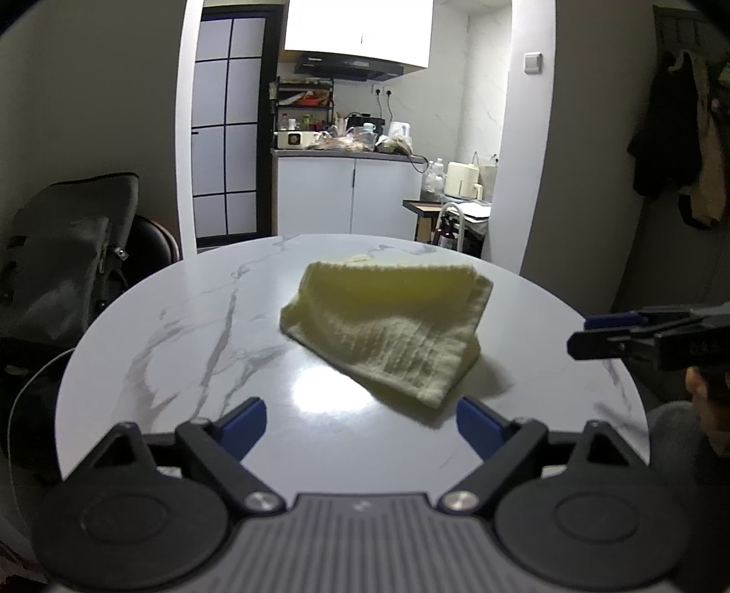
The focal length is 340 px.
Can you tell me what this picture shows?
A pale yellow cloth lies on a round white marble-patterned table, with a gripper in the foreground and a kitchen area behind.

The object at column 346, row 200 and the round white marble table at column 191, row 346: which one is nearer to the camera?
round white marble table

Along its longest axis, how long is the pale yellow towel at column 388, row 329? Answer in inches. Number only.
7

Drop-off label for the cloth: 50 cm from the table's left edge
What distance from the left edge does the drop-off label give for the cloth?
The label gives 50 cm.

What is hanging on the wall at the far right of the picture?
Dark and tan garments that look like coats or jackets are hanging there.

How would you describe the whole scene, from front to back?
Black gripper parts with dark blue tips fill the front, facing a rumpled yellow cloth on a shiny, white, grey-veined table. Another gripper reaches in from the right, and a dark bag sits on the left. Behind the table are white cabinets, a cluttered counter and a door with frosted-looking panes.

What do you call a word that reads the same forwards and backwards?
A palindrome.

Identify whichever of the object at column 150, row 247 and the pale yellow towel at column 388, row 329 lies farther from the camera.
object at column 150, row 247

